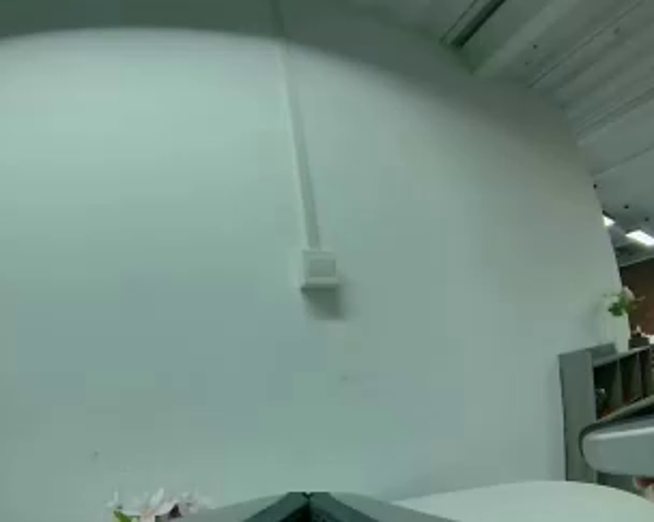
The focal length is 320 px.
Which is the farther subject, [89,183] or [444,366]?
[444,366]

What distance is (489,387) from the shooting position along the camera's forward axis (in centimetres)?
91.2

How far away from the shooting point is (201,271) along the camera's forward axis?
26.74 inches

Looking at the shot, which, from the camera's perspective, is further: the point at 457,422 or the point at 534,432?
the point at 534,432

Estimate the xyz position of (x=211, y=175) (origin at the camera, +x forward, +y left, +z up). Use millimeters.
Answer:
(769, 273, 216)

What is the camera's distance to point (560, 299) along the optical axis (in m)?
1.242

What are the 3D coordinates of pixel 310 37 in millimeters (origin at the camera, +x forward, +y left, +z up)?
(1114, 44, 814)

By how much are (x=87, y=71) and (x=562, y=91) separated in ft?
8.581

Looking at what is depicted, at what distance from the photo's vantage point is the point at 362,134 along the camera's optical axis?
102.4cm

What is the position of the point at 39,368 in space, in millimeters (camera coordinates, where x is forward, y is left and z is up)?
(475, 566, -185)

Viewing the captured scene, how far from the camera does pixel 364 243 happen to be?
34.70 inches

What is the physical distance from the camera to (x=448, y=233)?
1.038m

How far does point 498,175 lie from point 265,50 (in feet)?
3.230

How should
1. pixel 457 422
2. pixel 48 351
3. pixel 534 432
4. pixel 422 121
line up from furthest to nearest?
pixel 422 121 > pixel 534 432 > pixel 457 422 > pixel 48 351

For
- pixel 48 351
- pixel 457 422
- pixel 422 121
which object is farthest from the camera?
pixel 422 121

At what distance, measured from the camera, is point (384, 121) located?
1091mm

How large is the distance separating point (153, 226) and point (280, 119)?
0.473 m

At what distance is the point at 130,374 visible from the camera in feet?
1.792

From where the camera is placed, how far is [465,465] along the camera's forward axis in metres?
0.788

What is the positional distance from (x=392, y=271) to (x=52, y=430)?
2.907 ft

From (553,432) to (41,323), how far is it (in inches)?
63.74

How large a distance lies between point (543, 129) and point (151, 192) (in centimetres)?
201.8

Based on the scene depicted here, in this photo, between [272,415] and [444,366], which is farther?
[444,366]
